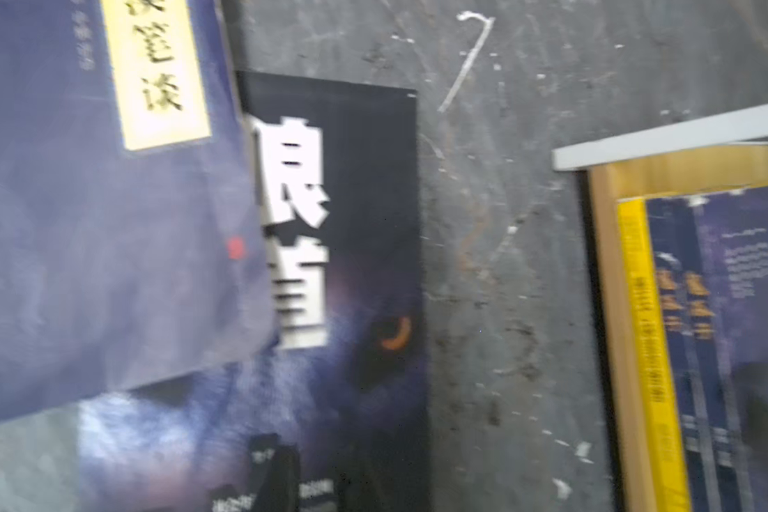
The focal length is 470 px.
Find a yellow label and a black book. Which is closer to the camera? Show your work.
Yellow label: at (149, 33), depth ≈ 17.4 cm
Black book: at (352, 287), depth ≈ 21.0 cm
Compare the depths: 17.4 < 21.0
Closer to the camera: yellow label
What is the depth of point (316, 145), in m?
0.210
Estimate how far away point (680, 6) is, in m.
0.352
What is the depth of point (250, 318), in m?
0.177
